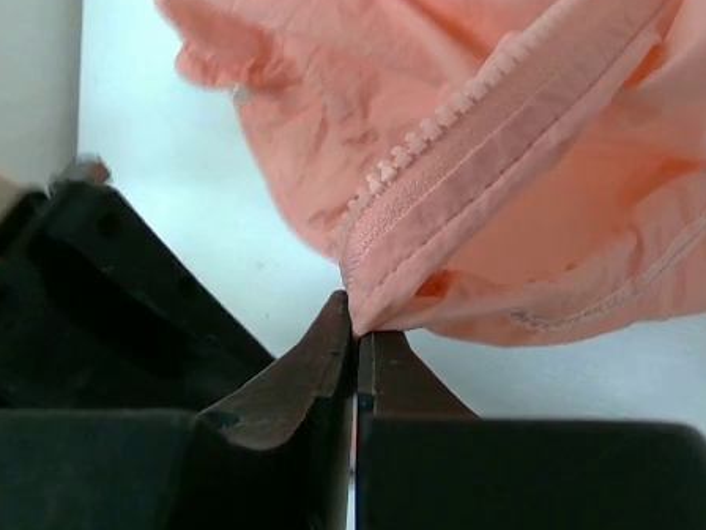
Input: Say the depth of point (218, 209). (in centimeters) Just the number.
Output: 53.9
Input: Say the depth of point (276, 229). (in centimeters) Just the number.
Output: 48.1
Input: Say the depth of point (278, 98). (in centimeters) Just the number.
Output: 46.0
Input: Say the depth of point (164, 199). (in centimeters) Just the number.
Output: 60.8
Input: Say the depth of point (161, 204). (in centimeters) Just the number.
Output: 61.4
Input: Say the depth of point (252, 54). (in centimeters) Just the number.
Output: 44.0
